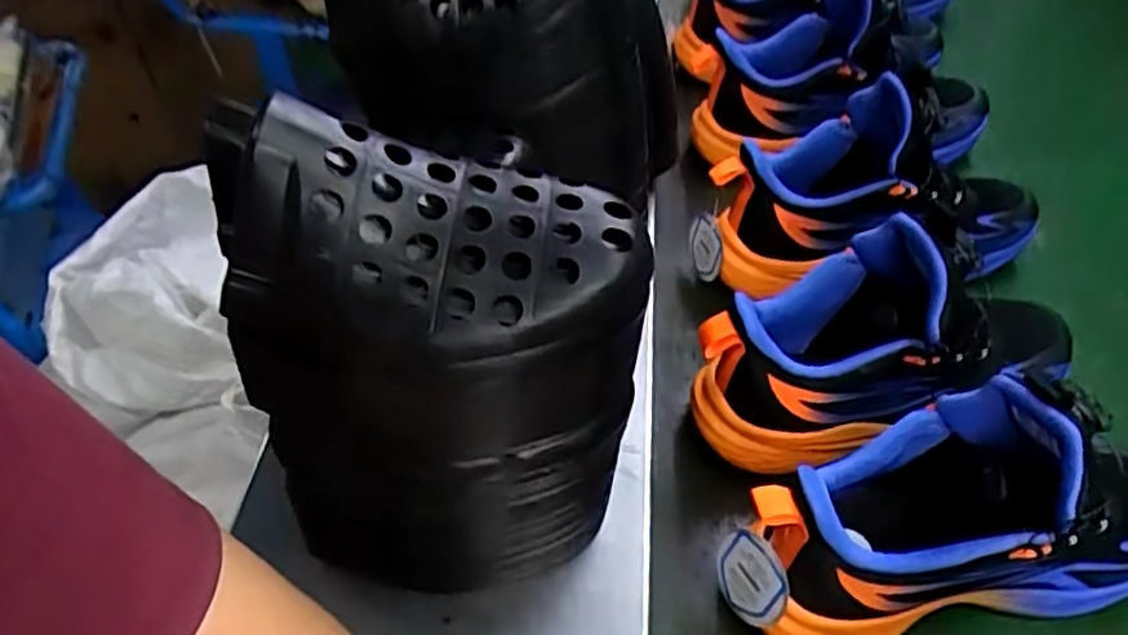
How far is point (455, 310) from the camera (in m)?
0.302
